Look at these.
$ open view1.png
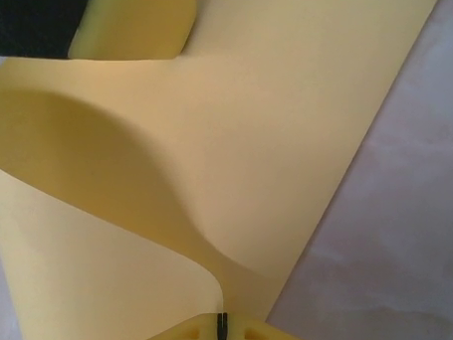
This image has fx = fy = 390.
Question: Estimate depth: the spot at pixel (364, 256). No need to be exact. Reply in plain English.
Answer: The spot at pixel (364, 256) sits about 0.09 m away.

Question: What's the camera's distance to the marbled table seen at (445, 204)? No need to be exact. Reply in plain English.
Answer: It's roughly 0.09 m from the lens.

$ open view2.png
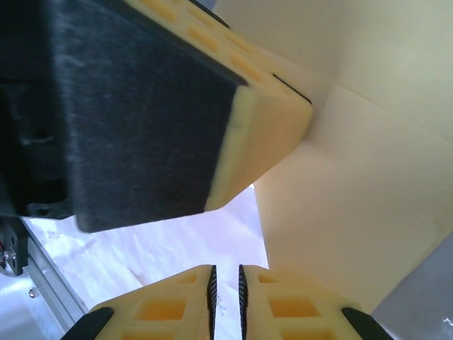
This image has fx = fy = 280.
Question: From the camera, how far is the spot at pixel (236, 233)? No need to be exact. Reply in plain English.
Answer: It's roughly 0.12 m from the lens.

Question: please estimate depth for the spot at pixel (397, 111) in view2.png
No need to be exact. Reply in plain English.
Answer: Depth: 0.07 m.

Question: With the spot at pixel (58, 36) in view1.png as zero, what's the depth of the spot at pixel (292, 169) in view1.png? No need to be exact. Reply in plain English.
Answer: The spot at pixel (292, 169) in view1.png is farther by 0.03 m.

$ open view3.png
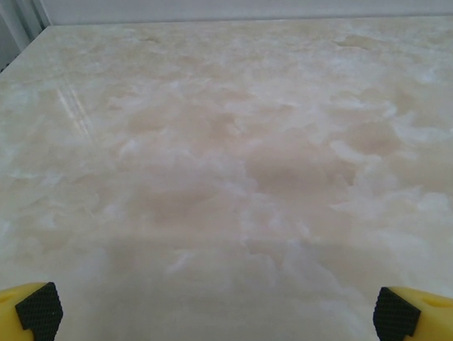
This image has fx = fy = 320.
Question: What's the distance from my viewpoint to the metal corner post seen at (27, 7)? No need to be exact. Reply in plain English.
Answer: I'd say 0.41 m.

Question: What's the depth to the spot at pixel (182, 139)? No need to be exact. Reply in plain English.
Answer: 0.25 m from the camera.

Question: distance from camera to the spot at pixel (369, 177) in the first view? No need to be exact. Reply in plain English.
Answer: Looks like 0.09 m.

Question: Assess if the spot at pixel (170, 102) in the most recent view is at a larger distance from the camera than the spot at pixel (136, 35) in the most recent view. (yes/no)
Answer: No

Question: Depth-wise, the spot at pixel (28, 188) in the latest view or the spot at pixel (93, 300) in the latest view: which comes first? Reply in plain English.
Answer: The spot at pixel (93, 300) in the latest view is the nearer one.

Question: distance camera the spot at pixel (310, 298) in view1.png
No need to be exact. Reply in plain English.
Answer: I'd say 0.10 m.

